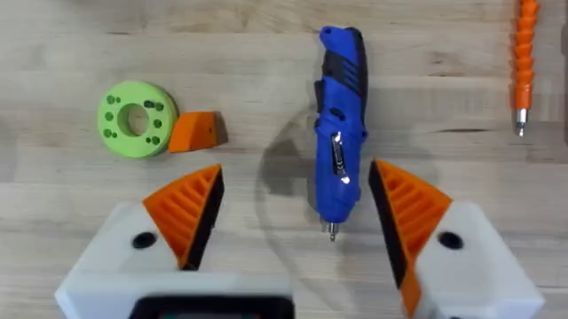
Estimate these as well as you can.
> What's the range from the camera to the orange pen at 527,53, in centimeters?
33.2
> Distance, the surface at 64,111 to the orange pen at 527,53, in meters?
0.522
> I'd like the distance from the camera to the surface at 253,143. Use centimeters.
37.6
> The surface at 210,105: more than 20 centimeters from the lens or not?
yes
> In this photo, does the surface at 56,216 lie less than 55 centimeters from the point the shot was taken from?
yes
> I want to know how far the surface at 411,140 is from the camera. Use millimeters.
361
